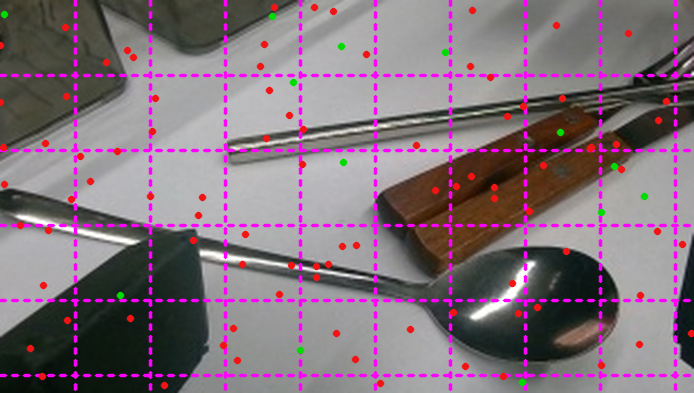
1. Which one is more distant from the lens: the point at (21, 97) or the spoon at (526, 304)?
the point at (21, 97)
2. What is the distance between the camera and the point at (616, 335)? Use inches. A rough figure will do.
5 inches
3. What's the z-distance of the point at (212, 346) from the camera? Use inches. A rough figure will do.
5 inches
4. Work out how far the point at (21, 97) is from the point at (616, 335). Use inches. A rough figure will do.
8 inches
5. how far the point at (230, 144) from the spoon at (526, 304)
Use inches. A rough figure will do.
4 inches
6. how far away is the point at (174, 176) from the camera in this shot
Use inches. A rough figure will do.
7 inches
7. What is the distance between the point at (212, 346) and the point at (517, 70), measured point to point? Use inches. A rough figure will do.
7 inches
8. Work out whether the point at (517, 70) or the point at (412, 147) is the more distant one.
the point at (517, 70)
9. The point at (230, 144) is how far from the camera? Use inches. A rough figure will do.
7 inches
